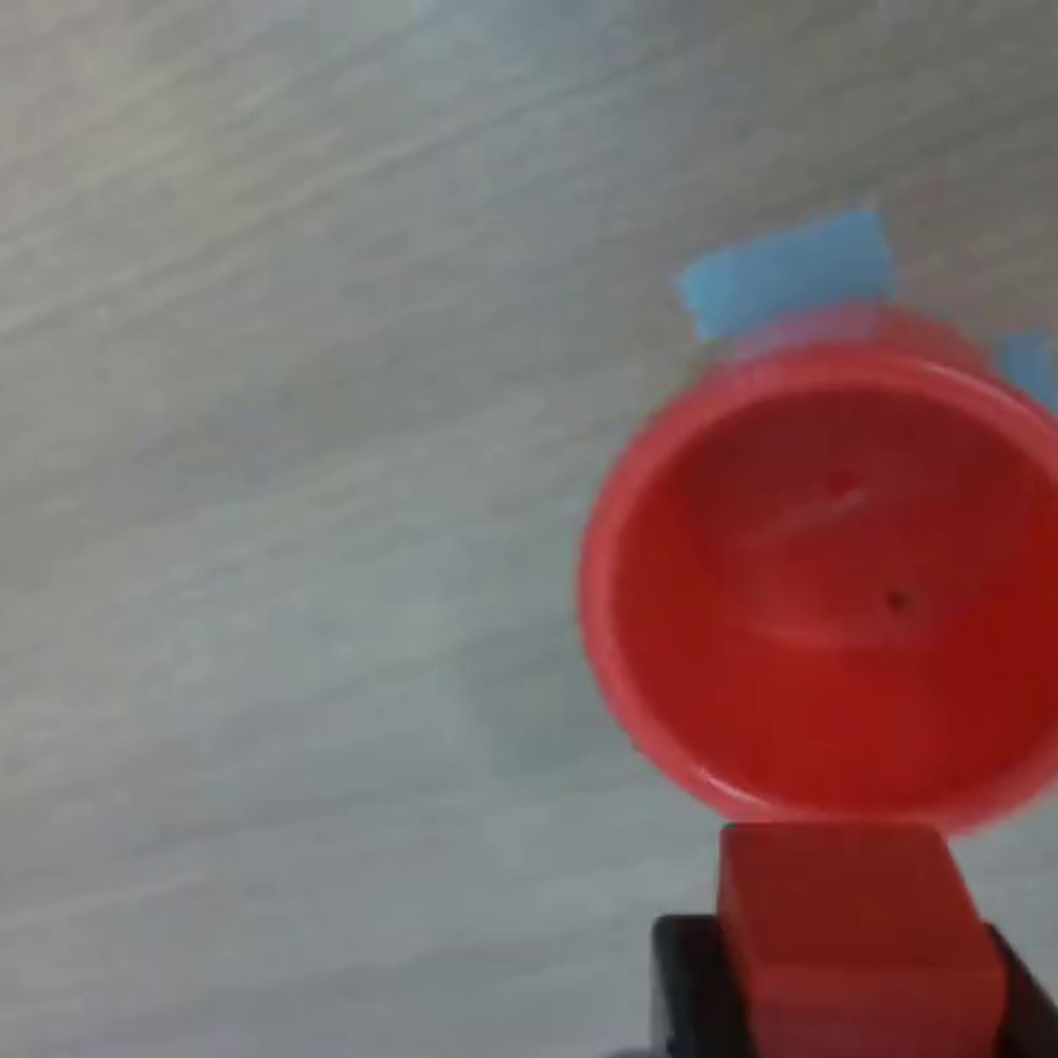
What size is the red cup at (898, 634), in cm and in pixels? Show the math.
True span ≈ 9.6 cm
Edges: (668, 404), (1047, 783)
Apparent span = √((1047 - 668)² + (783 - 404)²) = 536 px
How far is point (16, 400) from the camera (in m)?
0.338
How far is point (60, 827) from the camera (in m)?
0.388
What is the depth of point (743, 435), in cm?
29.9
